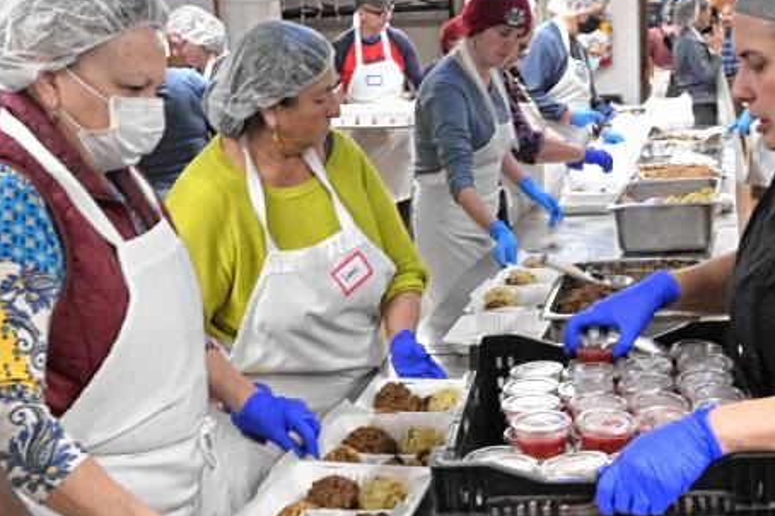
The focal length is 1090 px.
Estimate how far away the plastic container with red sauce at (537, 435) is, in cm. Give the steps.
Edges: (509, 432), (571, 432)
True span: about 8.2 cm
Span in the image = 571 - 509 = 62 px
Depth = focal length * true span / span in the image = 1090 * 8.2 / 62 = 144.2 cm
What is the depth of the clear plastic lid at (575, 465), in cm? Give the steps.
Edges: (539, 465), (608, 462)
True span: about 8.7 cm
Span in the image = sqrt((608 - 539)^2 + (465 - 462)^2) = 69 px
Depth = focal length * true span / span in the image = 1090 * 8.7 / 69 = 137.4 cm
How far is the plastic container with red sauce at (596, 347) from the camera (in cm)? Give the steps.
Edges: (575, 357), (617, 334)
True span: about 8.1 cm
Span in the image = sqrt((617 - 575)^2 + (357 - 334)^2) = 48 px
Depth = focal length * true span / span in the image = 1090 * 8.1 / 48 = 183.9 cm
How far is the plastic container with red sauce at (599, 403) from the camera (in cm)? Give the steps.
Edges: (570, 407), (627, 401)
True span: about 8.1 cm
Span in the image = sqrt((627 - 570)^2 + (407 - 401)^2) = 57 px
Depth = focal length * true span / span in the image = 1090 * 8.1 / 57 = 154.9 cm
